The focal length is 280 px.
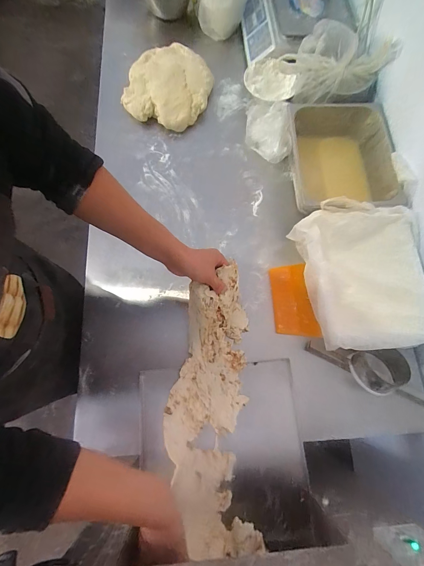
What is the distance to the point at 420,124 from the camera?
2.170ft

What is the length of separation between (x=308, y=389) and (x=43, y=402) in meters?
0.631

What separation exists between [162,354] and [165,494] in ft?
1.002

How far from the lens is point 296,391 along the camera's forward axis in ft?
2.114

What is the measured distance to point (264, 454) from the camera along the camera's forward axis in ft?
2.015

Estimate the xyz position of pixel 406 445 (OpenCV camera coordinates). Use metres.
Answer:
(0.502, 0.420, 0.719)

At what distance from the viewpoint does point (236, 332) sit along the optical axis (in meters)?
0.674

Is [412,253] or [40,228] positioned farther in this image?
[40,228]

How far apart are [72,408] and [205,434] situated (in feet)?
1.441

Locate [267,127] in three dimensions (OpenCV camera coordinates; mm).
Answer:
(166, -469, 839)

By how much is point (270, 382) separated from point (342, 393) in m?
0.166

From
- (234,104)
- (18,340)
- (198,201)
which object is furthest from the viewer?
(234,104)

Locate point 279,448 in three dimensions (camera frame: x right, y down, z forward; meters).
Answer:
(0.149, 0.362, 0.611)

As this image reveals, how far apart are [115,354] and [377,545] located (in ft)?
1.919

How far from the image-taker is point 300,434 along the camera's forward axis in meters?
0.610

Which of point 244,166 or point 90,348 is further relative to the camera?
point 244,166

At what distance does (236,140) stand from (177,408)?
2.501 feet

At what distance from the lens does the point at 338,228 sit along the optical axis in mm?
672

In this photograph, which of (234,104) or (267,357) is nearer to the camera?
(267,357)

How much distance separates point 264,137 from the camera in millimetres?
818

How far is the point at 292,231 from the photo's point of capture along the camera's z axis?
0.683 metres

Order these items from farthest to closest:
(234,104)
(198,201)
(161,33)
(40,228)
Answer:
(40,228) > (161,33) > (234,104) > (198,201)

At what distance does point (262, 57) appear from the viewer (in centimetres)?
88.1
